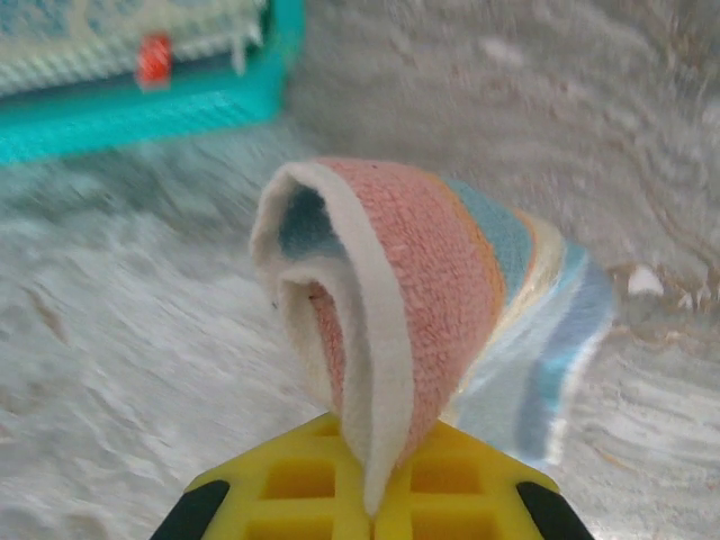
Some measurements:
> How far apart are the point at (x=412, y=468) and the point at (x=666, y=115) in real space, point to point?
Roughly 31.7 centimetres.
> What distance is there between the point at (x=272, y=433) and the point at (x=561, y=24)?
Roughly 33.9 centimetres.
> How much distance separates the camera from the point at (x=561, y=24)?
Roughly 29.8 centimetres.
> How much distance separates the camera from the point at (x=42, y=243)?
Roughly 32.1 centimetres.
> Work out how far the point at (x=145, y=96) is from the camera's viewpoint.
Roughly 25.4 centimetres.
